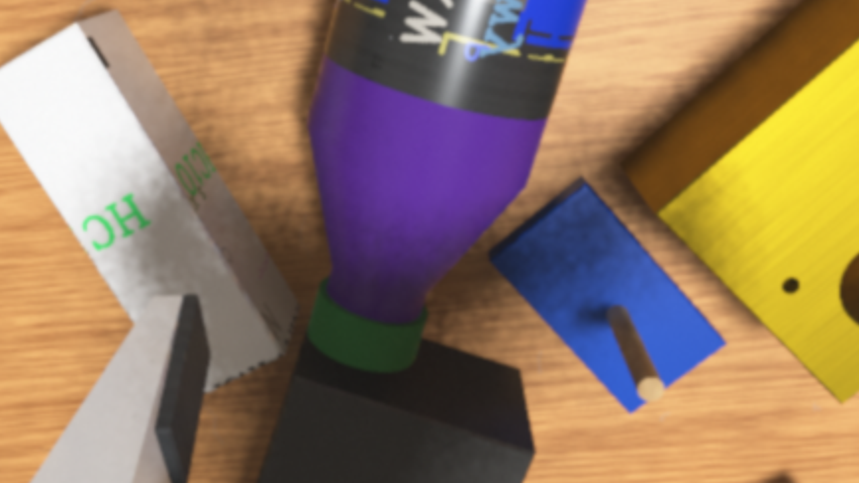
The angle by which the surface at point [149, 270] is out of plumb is 90 degrees.
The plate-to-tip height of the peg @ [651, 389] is 4.4 centimeters.
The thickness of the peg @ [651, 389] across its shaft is 0.6 centimeters.
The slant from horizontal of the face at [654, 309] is 0 degrees.
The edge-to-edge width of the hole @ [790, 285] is 0.4 centimeters.
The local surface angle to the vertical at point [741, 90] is 0 degrees.
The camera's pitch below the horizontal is 70 degrees.
